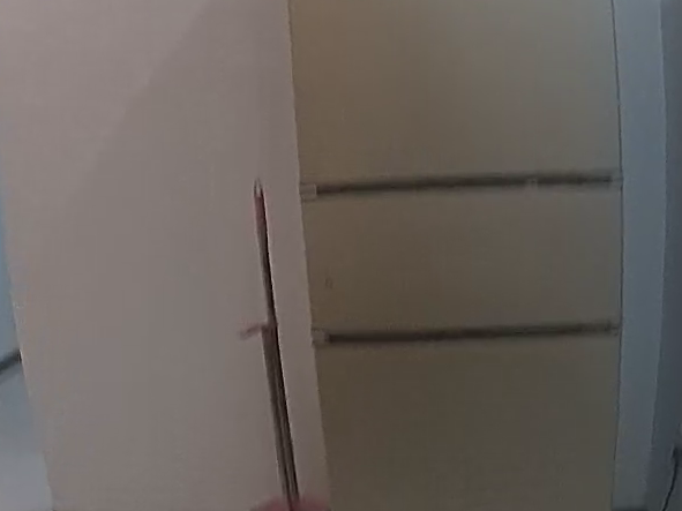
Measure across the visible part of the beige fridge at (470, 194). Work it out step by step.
Physical span ≈ 50.4 cm
Edges: (304, 204), (620, 185)
Apparent span = √((620 − 304)² + (204 − 185)²) = 317 px
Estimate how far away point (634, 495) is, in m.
1.782
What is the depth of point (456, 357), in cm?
115.8
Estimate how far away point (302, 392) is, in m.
1.520
